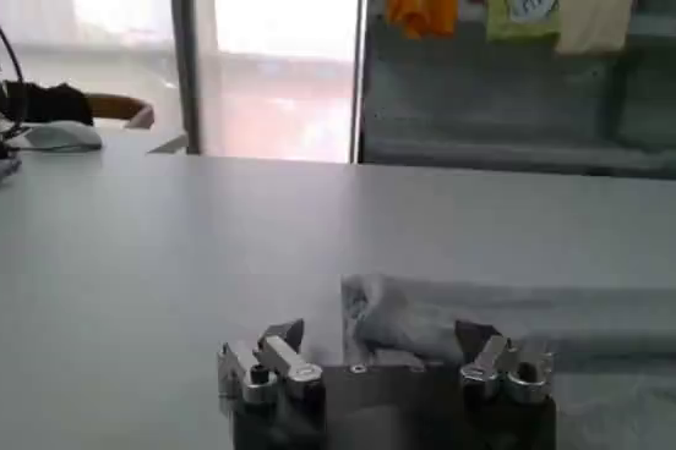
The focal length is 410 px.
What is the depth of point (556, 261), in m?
0.36
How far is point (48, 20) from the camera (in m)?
1.59
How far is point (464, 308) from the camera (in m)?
0.28
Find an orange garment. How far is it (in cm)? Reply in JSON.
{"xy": [426, 17], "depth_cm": 100.6}
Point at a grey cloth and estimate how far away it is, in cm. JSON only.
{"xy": [650, 346], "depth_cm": 25.4}
